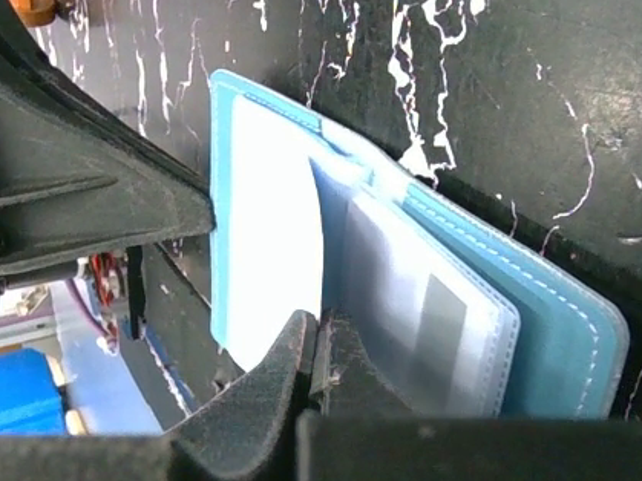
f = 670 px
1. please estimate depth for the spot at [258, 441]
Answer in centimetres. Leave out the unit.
7.6
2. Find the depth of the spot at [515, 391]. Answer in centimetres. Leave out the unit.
12.1
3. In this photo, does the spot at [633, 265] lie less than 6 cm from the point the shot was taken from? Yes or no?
no
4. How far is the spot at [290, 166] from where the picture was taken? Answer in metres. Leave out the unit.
0.176
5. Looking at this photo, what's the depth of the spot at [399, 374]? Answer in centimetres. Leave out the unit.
14.3
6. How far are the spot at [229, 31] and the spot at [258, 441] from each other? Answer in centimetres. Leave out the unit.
17.6
